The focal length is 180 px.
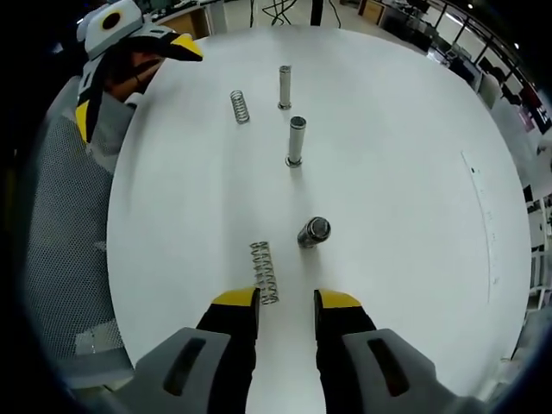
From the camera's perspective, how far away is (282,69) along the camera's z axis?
5.57 inches

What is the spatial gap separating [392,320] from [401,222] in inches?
4.02

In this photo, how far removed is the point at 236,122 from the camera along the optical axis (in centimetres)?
19.1

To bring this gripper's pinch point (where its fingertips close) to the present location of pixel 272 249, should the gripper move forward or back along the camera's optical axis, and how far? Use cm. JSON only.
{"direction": "forward", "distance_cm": 2.9}

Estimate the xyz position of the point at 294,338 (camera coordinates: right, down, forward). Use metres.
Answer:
(0.010, 0.114, 0.132)

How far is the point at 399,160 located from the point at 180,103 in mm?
308

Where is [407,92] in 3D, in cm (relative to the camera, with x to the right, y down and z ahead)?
(23.1, -21.7, 22.5)

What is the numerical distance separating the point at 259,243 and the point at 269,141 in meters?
0.106

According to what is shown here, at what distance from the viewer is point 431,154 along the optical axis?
0.613 feet

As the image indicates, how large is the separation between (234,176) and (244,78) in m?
0.171

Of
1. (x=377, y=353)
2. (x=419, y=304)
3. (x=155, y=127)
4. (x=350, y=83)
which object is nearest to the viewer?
(x=377, y=353)

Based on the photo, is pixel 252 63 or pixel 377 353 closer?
pixel 377 353

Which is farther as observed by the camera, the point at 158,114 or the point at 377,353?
the point at 158,114

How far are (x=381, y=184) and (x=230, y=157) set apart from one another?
0.161m

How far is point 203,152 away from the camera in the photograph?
18.0 cm

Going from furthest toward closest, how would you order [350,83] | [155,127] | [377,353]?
1. [350,83]
2. [155,127]
3. [377,353]

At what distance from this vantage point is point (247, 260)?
0.497 ft

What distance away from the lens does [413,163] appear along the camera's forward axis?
181 mm

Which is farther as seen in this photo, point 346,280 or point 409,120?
point 409,120

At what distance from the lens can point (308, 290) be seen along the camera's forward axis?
0.476 ft

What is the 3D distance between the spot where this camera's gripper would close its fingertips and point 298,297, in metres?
0.024

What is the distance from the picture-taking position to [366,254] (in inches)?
6.02

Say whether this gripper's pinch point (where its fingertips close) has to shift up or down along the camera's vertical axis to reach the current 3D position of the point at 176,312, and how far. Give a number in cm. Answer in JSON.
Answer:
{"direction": "down", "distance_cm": 3.8}

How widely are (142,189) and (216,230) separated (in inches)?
4.54

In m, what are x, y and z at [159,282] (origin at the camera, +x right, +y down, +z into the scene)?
(-0.123, 0.073, 0.143)

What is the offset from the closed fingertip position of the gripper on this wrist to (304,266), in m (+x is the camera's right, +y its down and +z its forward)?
(0.015, -0.013, 0.025)

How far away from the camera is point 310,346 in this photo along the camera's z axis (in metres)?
0.130
